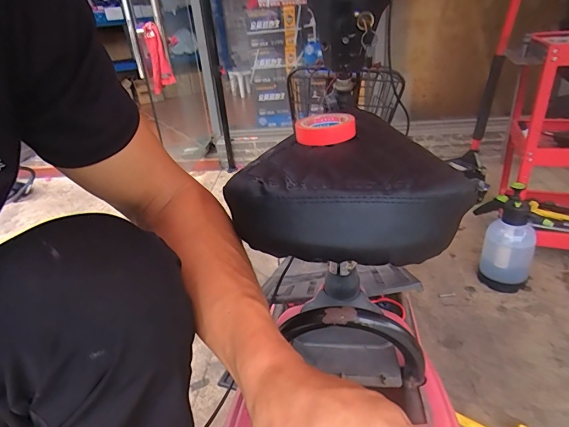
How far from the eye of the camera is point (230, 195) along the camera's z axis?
0.33 m

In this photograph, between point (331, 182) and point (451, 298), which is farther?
point (451, 298)

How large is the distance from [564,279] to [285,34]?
1.54 meters

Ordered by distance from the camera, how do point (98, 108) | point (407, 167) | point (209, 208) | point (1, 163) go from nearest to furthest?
point (1, 163), point (98, 108), point (407, 167), point (209, 208)

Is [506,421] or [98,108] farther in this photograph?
[506,421]

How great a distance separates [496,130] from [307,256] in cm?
228.4

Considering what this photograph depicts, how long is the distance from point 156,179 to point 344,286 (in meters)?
0.25

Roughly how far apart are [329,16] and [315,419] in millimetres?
650

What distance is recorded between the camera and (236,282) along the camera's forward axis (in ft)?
0.91

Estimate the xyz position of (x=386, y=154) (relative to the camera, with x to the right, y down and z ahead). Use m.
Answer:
(0.088, -0.051, 0.322)

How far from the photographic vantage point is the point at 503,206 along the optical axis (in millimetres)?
1181

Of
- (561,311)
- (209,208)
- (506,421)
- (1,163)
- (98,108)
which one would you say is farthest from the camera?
(561,311)

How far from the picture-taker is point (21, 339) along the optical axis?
0.21 metres

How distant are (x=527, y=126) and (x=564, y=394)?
3.095ft

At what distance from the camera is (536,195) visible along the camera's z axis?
5.086 ft

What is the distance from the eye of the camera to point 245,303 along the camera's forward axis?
0.26 metres

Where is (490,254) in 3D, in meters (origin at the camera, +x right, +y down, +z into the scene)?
(0.676, 0.135, 1.236)

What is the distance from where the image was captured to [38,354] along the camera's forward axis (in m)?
0.21

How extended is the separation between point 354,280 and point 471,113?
1821 mm

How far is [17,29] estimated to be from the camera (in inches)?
8.35

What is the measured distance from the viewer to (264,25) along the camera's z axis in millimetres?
1827

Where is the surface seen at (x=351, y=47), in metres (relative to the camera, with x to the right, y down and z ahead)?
(0.123, -0.309, 0.697)
